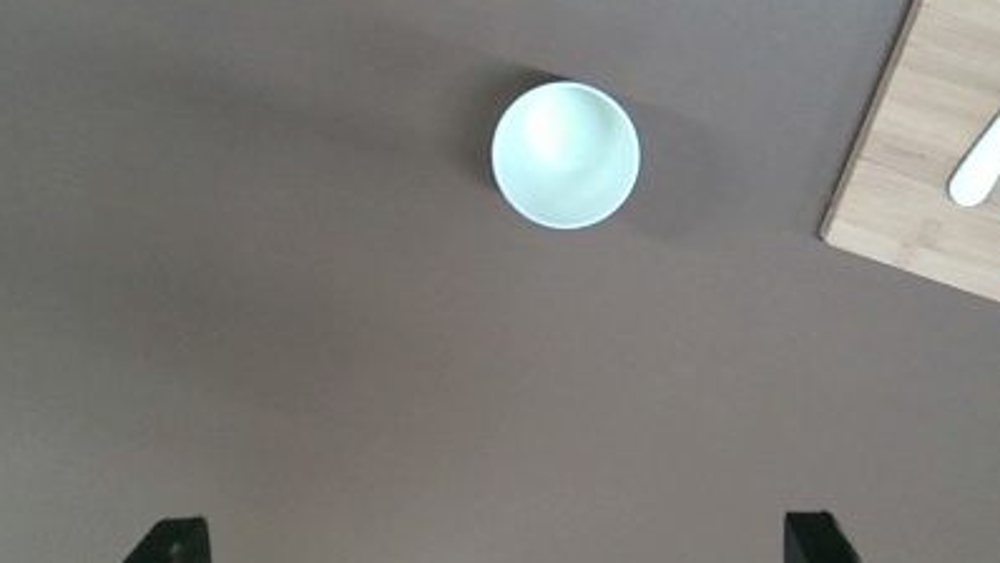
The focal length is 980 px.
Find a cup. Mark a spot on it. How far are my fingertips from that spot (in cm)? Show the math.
Where the fingertips would meet: pixel (497, 529), depth ≈ 16.4 cm
Cup: pixel (564, 144), depth ≈ 57.8 cm
Ahead = object depth − fingertip depth = 57.8 − 16.4 = 41.4 cm
Right of the fingertips ≈ 1.2 cm
Down from the fingertips ≈ -7.8 cm
Straight-line distance = √(ahead² + right² + down²) = √(41.4² + 1.2² + (-7.8)²) = 42.1 cm
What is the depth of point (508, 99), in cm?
57.5
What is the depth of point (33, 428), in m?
0.629
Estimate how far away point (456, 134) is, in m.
0.580
